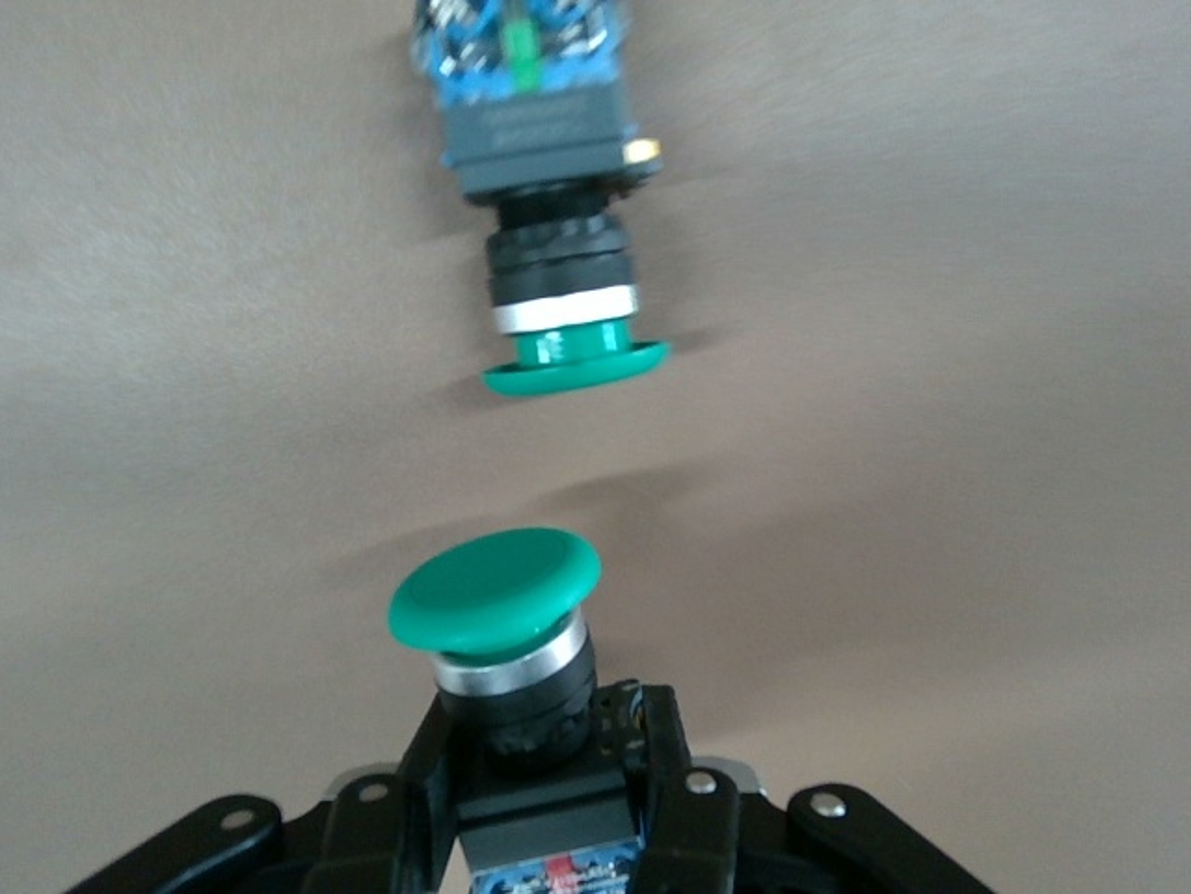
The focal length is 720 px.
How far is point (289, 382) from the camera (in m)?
0.16
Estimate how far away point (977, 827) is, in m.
0.21
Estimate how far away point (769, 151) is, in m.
0.16
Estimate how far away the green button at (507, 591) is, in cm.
12.8
